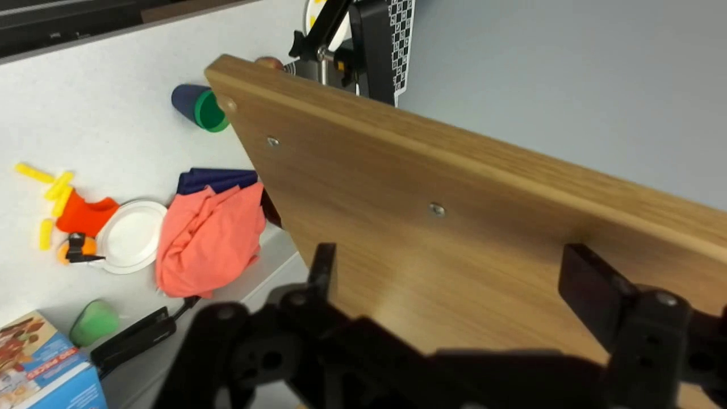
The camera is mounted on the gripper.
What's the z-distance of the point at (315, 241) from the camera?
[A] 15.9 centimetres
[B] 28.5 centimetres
B
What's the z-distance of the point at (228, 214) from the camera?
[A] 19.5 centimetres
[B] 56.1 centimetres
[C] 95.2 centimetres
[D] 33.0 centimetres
C
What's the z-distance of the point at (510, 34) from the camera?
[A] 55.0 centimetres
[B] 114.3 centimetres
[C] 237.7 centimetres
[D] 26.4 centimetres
B
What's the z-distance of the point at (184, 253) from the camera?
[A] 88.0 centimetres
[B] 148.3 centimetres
A
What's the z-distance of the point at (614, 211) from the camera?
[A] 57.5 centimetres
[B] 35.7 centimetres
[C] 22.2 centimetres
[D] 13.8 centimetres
D
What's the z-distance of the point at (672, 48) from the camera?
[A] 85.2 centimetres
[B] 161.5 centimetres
A
